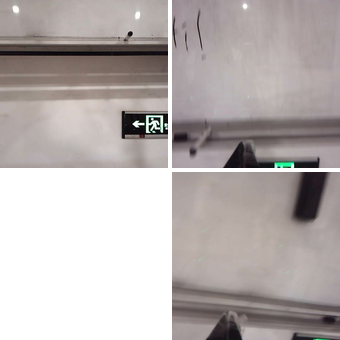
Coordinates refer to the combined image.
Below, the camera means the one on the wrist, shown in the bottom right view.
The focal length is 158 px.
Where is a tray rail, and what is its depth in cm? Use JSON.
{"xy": [232, 303], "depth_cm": 44.5}
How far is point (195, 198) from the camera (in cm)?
33.3
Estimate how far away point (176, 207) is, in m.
0.332
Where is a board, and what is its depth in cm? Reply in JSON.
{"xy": [232, 235], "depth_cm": 37.3}
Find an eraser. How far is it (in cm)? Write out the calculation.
Position in the image: (310, 194)
Edges: (298, 192), (321, 198)
Size in the image = √((321 - 298)² + (198 - 192)²) = 24 px
Physical size ≈ 5.7 cm
Distance from the camera = focal length × physical size / size in the image = 158 × 5.7 / 24 = 37.5 cm
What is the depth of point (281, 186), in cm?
35.3
